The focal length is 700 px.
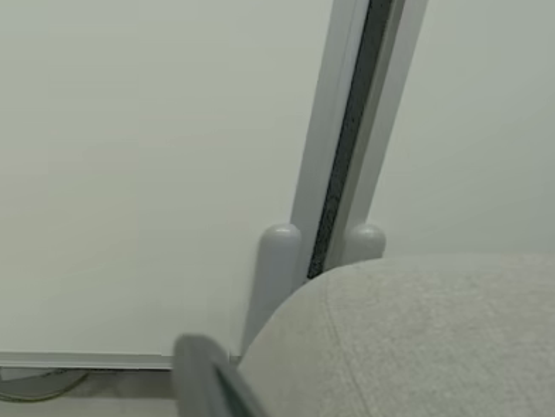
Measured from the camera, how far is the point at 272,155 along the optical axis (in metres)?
0.684

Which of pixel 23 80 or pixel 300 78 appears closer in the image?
pixel 23 80

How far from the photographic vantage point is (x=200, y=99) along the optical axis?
2.112 feet

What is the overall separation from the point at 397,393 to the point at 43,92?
41.5cm

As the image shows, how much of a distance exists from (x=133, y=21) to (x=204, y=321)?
1.026ft

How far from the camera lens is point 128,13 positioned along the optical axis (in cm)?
59.7

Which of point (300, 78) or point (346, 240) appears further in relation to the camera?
point (346, 240)

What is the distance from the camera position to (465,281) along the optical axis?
0.420 metres

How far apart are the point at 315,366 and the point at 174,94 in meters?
0.334

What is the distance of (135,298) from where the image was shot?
0.715 metres

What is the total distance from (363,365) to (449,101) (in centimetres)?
39.6

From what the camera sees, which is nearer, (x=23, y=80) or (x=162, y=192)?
(x=23, y=80)

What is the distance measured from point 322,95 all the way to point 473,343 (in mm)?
357

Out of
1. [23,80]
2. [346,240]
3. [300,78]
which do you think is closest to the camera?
[23,80]

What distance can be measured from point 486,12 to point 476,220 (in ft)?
0.644

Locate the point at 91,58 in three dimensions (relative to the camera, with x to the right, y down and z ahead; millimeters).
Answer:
(-157, -131, 603)

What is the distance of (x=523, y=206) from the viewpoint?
2.519ft

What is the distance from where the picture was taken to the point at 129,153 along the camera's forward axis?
0.648 m

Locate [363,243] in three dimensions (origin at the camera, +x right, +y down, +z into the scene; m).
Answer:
(0.079, 0.036, 0.742)

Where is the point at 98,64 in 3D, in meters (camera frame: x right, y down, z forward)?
(-0.152, -0.126, 0.606)

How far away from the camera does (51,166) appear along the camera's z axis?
0.632 meters

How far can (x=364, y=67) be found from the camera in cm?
67.8

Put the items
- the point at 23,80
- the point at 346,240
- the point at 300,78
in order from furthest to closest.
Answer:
1. the point at 346,240
2. the point at 300,78
3. the point at 23,80
